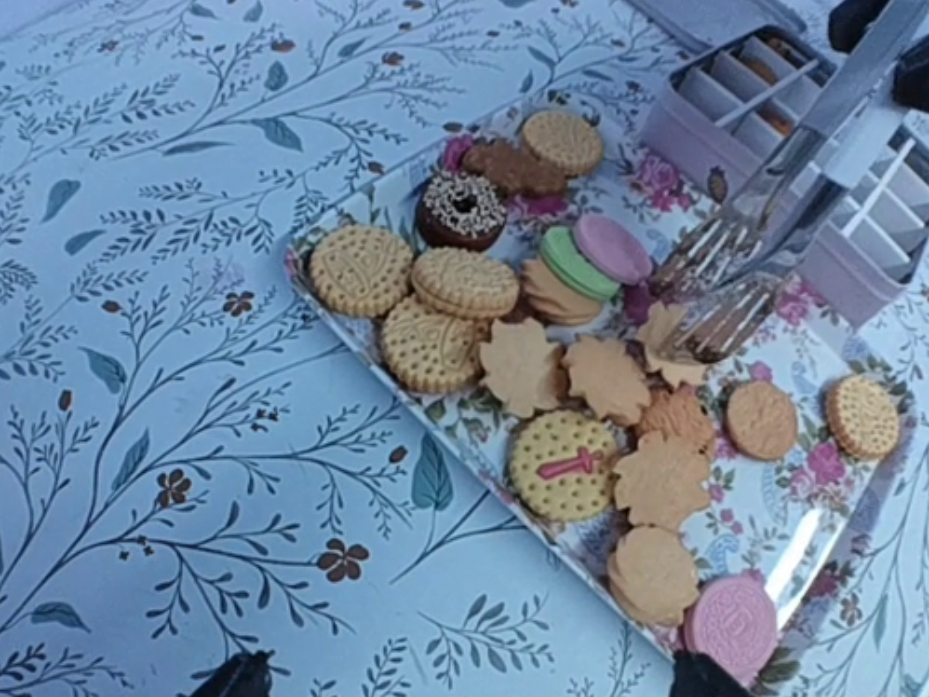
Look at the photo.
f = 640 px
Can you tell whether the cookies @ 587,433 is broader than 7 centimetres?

No.

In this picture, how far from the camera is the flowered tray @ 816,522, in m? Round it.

0.27 metres.

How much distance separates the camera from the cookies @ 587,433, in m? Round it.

0.26 metres.

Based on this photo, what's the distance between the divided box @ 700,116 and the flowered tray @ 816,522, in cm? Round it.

22 centimetres.

